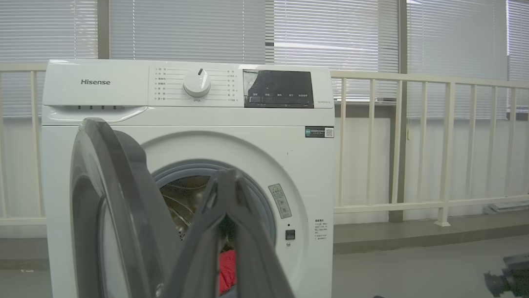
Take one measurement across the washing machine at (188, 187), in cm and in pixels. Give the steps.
Real size: about 57.3 cm
Opposite edges: (42, 187), (333, 187)
Size in pixels = 333 - 42 = 291 px
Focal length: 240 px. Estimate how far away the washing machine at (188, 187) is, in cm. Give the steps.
Distance from the camera = focal length * real size / size in pixels = 240 * 57.3 / 291 = 47.3 cm
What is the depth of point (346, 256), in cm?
131.9
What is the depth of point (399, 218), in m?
1.648
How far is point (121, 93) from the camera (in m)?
0.453
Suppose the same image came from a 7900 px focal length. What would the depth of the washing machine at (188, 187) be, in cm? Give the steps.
Distance from the camera = focal length * real size / size in pixels = 7900 * 57.3 / 291 = 1555.6 cm
